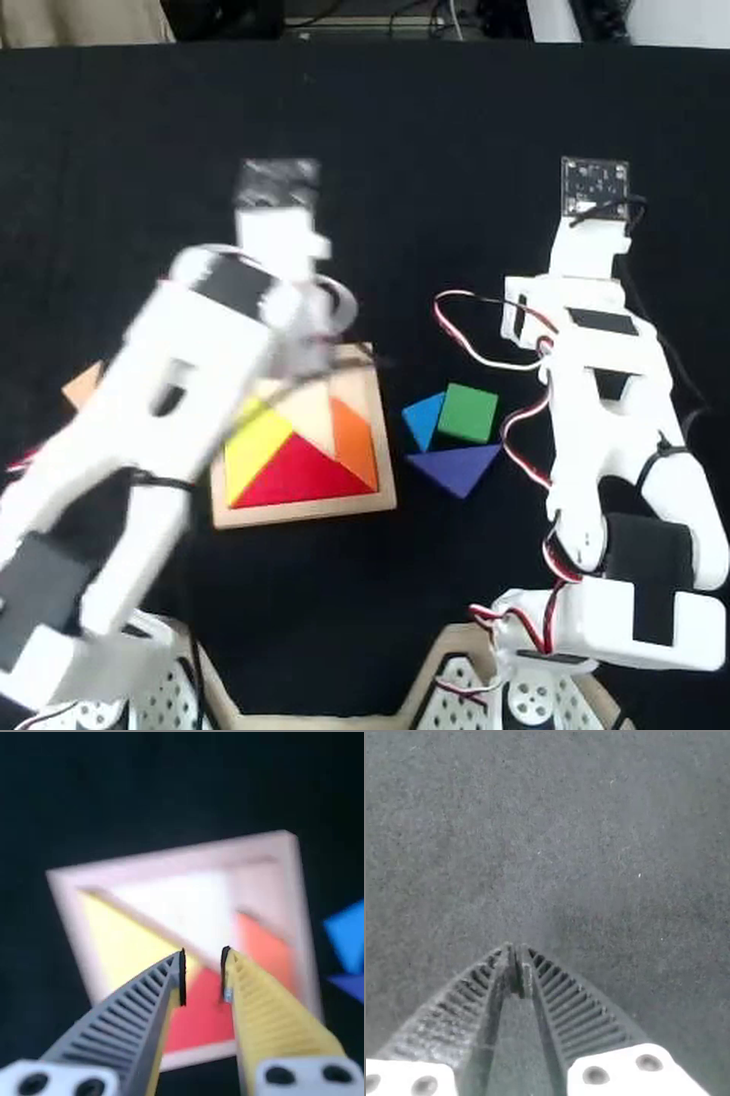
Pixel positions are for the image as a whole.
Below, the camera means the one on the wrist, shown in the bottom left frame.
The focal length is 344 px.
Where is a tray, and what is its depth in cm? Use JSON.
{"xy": [172, 859], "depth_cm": 17.6}
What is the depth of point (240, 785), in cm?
17.1
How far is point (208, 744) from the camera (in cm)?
16.5
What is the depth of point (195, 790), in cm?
17.0
